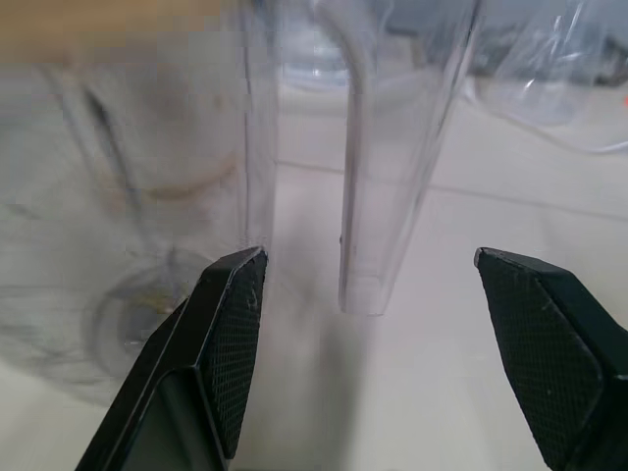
<question>please estimate depth for point (545, 392)
Use centimetres. Digits only.</question>
<answer>6.9</answer>
<question>Is it point (296, 341) or point (234, 371) that's closer to the camera?</question>
<answer>point (234, 371)</answer>
<question>distance camera point (183, 331)
Use centimetres. Digits only.</question>
<answer>6.3</answer>
<question>Depth of point (601, 312) from the viewer, in centimetres? Digits only.</question>
<answer>6.5</answer>
<question>Is it the case that point (367, 392) is closer to the camera than point (231, 270)? Write 1 for yes and 0 for no.</question>
<answer>0</answer>
<question>Next, the distance between point (545, 392) and point (296, 341). Use centimetres. Digits only.</question>
<answer>15.2</answer>
